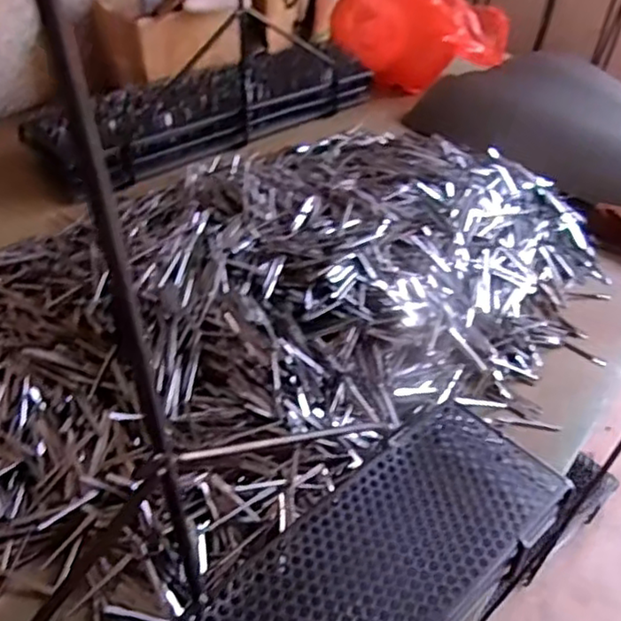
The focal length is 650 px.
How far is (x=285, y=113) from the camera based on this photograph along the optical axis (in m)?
1.155

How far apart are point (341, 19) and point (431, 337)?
87.1cm

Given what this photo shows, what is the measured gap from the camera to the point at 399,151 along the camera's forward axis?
96.9 centimetres

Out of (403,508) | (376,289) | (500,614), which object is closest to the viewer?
(403,508)

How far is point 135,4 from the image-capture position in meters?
1.187

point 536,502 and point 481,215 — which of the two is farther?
point 481,215

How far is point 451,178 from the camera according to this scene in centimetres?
93.3

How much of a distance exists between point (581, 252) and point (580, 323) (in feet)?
0.503

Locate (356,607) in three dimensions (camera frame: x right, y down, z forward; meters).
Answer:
(0.034, 0.223, 0.469)

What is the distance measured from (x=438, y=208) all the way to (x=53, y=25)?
69.4 cm

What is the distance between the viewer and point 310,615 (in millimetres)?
467

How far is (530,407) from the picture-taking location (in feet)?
2.301

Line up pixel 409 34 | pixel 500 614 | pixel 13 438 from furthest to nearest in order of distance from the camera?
pixel 409 34 > pixel 500 614 > pixel 13 438

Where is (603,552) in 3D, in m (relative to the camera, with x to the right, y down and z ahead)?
(0.566, 0.466, 1.180)

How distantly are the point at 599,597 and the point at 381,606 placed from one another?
81.6cm

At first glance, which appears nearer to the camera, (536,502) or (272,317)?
(536,502)

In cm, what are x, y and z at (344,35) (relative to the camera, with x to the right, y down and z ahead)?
(7.0, -53.9, 133.5)

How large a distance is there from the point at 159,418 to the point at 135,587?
9.85 inches

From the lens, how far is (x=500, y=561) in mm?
498

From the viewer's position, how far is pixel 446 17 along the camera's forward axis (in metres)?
1.289

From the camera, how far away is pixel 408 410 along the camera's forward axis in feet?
2.188

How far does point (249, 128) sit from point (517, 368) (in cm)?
62.8
